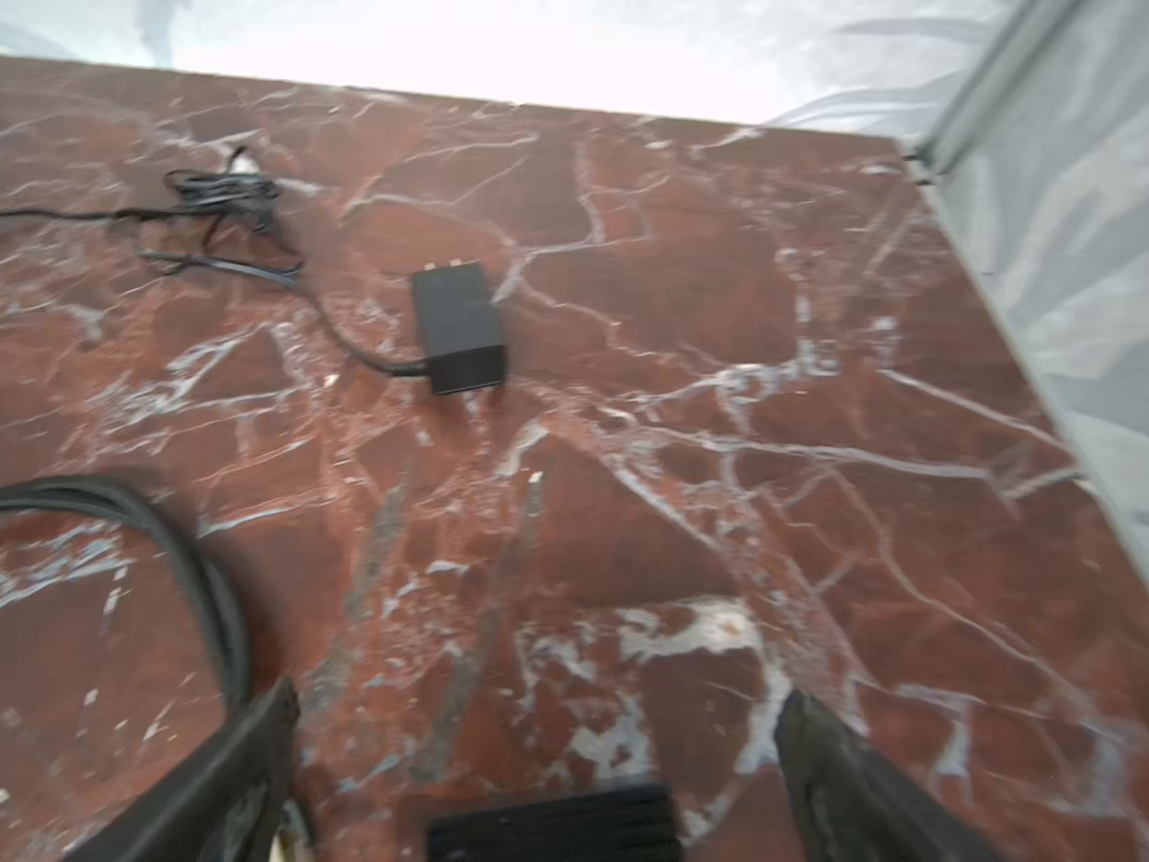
How wide do my fingers need to spread to hold the black power adapter at (457, 315)?
Answer:
About 34 millimetres, judging by the image.
Give me the depth of the black power adapter at (457, 315).
Answer:
I'd estimate 210 millimetres.
Now find how far the black power lead at (232, 195) is from the black power adapter at (457, 315).
Answer:
That's roughly 154 millimetres.
How far is the black power lead at (232, 195) from me, looking through this camera?
Answer:
It's 259 millimetres away.
